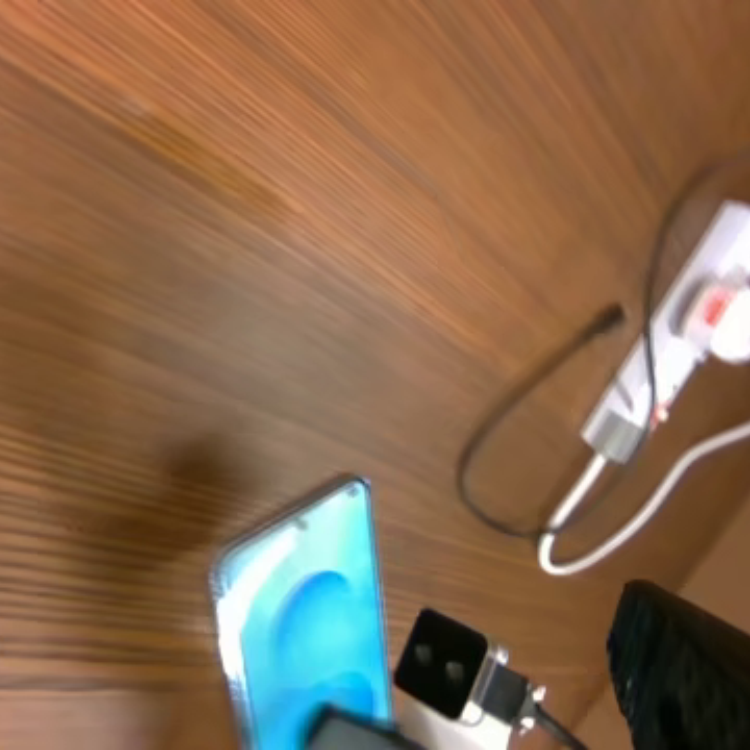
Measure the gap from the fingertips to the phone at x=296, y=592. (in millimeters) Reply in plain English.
Straight-line range from the fingertips to the phone at x=296, y=592: 134 mm.
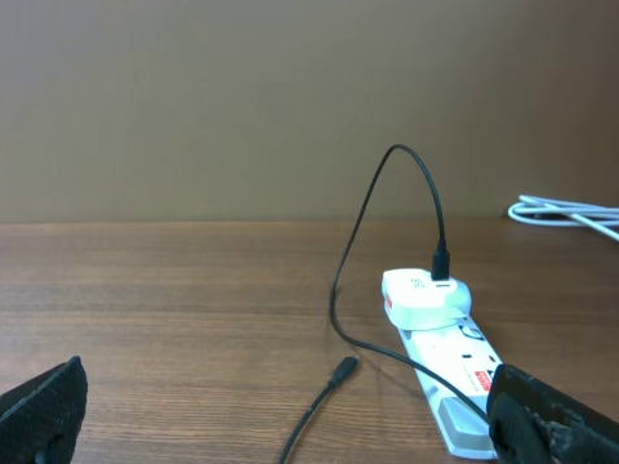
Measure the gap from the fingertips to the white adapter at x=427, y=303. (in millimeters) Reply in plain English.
Straight-line range from the fingertips to the white adapter at x=427, y=303: 272 mm.
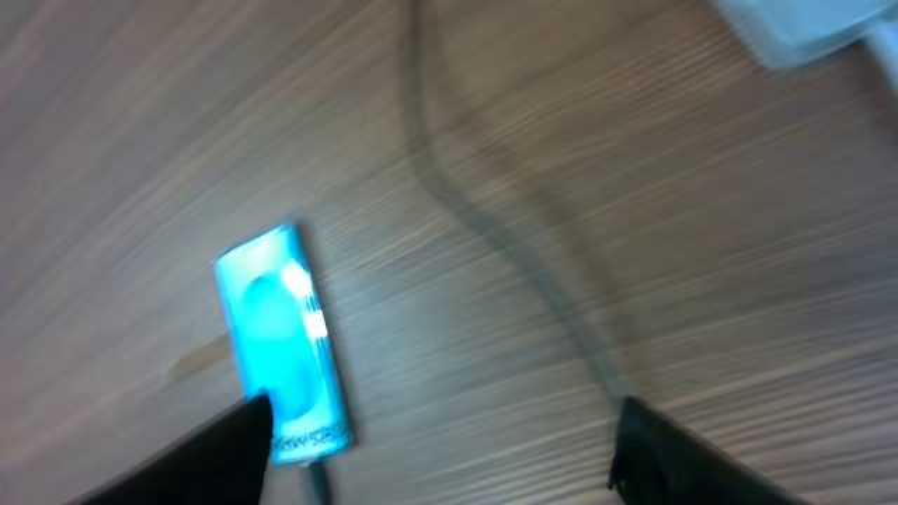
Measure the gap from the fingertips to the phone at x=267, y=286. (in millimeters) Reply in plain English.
Straight-line range from the fingertips to the phone at x=267, y=286: 235 mm.
